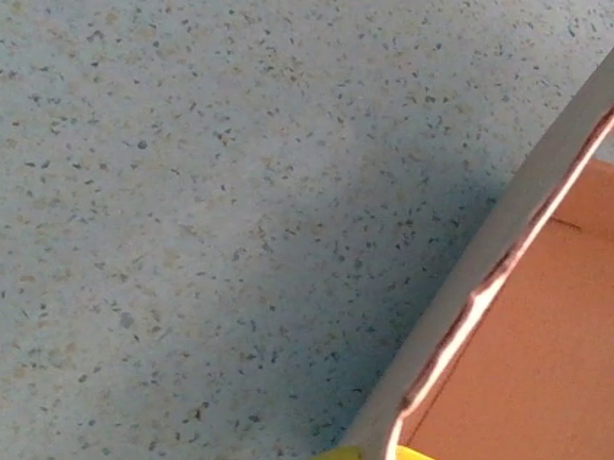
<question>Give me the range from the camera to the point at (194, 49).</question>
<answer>Approx. 226 mm</answer>
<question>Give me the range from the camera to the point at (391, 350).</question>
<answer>Approx. 213 mm</answer>
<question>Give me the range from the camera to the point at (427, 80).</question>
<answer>Approx. 251 mm</answer>
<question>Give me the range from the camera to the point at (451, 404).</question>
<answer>Approx. 210 mm</answer>
